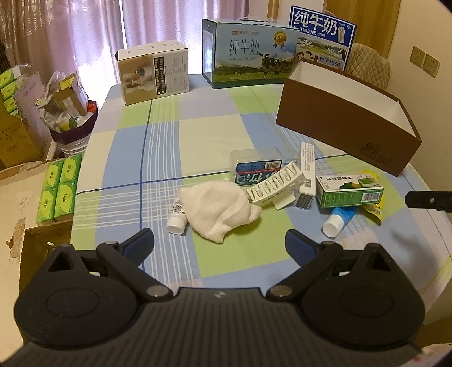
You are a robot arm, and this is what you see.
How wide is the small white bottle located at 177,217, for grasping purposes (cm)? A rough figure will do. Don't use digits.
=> three centimetres
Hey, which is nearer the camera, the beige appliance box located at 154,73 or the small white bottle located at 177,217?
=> the small white bottle
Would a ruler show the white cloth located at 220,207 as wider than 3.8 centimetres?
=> yes
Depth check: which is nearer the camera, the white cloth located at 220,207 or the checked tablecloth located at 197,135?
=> the white cloth
